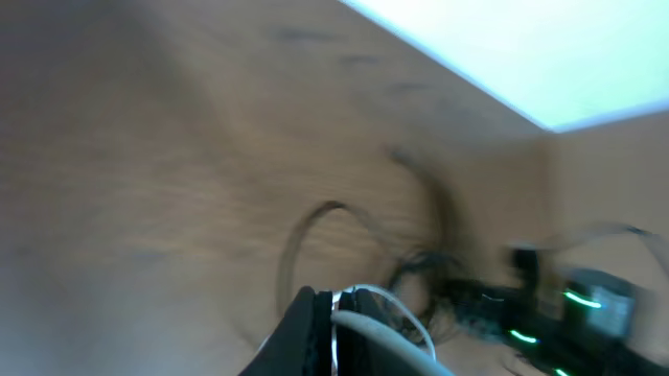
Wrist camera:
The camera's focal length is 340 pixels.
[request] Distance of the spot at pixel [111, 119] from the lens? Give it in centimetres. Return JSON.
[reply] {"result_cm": 26.3}
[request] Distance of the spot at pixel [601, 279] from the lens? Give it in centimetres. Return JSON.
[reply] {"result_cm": 31.5}
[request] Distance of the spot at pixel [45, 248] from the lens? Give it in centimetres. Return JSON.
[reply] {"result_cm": 22.9}
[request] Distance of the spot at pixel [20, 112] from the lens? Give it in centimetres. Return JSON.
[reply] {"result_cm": 23.0}
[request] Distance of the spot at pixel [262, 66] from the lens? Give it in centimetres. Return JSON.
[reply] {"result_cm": 35.8}
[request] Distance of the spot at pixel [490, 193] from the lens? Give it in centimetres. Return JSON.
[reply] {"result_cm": 65.6}
